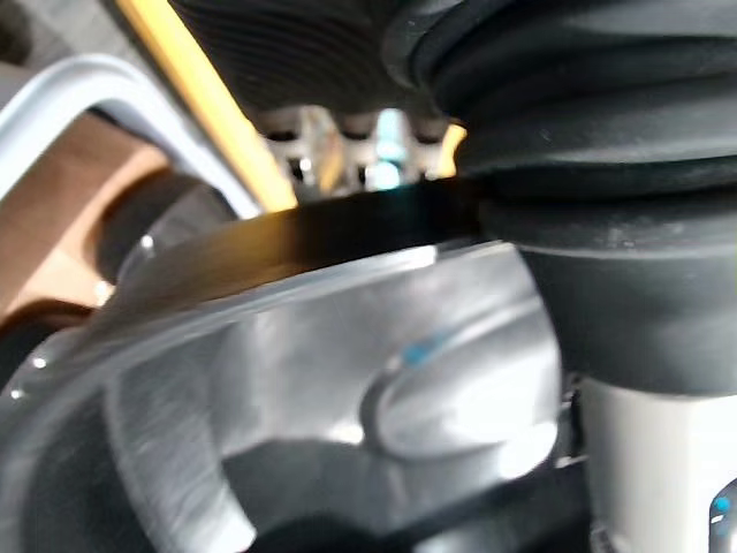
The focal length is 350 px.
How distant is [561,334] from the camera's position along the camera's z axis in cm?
7.8

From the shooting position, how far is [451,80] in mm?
65

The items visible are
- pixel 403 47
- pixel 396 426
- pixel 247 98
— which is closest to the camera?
pixel 403 47

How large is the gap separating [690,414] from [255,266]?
3.60 inches

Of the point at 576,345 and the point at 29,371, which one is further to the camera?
the point at 29,371

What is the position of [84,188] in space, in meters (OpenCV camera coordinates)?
(-0.251, -0.083, 0.293)

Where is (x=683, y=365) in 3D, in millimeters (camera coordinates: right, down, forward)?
(56, 15, 64)

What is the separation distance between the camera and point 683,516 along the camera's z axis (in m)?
0.078

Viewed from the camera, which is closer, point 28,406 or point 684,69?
point 684,69

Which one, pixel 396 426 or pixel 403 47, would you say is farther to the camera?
pixel 396 426

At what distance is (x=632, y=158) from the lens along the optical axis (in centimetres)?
5.2

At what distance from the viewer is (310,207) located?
0.276 ft

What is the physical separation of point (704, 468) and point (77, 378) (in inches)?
5.15

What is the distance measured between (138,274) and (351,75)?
0.072 metres

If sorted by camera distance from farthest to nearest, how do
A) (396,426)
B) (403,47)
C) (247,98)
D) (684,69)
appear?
1. (396,426)
2. (247,98)
3. (403,47)
4. (684,69)

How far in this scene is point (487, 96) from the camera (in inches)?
2.55

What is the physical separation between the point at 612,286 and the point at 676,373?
2.1 centimetres

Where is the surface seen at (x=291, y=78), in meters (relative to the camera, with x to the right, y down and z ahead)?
(-0.022, -0.052, 0.088)

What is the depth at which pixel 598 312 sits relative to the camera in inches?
2.67

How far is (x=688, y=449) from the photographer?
0.071m

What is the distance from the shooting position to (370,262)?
0.217ft

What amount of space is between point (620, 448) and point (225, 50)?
0.129 meters
